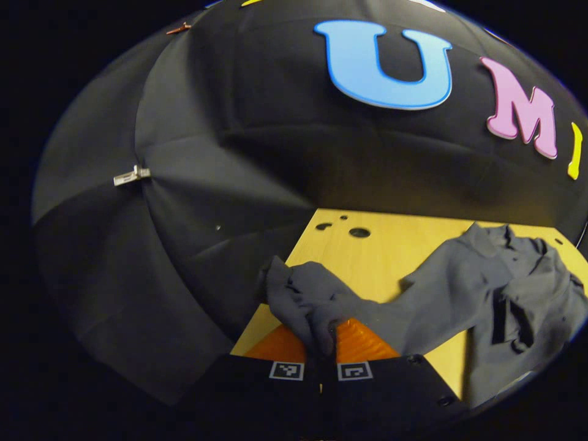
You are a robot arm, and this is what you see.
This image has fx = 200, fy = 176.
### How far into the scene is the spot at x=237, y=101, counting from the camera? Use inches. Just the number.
15.1

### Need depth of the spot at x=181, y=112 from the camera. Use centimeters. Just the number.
38.3

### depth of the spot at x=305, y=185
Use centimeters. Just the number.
51.3

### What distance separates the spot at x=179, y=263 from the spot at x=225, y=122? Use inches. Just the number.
17.1

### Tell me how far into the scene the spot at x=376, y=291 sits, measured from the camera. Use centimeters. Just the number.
28.8

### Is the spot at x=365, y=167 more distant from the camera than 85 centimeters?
no

